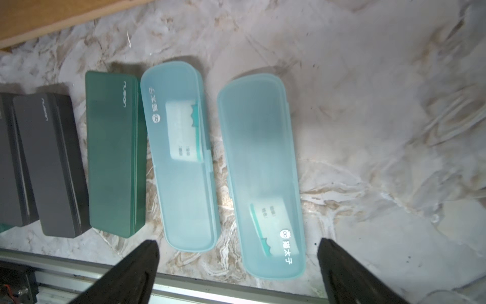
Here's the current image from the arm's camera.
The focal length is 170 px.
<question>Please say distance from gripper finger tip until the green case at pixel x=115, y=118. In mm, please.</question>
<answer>Something like 205 mm.</answer>
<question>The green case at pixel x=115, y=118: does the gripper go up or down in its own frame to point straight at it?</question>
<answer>It's up.</answer>
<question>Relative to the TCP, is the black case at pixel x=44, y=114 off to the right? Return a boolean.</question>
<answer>false</answer>
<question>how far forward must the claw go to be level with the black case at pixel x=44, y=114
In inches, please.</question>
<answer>6.2 in.</answer>
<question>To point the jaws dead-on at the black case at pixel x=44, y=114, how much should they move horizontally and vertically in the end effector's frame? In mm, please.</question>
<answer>You'd move 261 mm to the left and 27 mm up.</answer>
